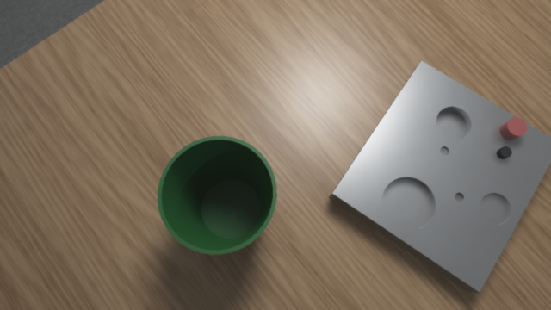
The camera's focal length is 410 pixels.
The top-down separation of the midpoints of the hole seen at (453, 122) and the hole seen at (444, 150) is 0.029 m.
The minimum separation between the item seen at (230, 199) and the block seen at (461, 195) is 0.058 m.
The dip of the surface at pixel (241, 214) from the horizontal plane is 0°.
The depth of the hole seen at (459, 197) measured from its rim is 0.005 m.
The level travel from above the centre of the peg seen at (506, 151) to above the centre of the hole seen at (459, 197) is 0.059 m.
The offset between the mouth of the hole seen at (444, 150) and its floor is 0.004 m.
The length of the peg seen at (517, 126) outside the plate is 0.014 m.
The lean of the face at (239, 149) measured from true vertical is 9°.
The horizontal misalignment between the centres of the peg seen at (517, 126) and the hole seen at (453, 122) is 0.051 m.
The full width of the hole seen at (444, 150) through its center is 0.008 m.
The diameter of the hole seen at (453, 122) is 0.033 m.
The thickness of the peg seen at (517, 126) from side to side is 0.018 m.
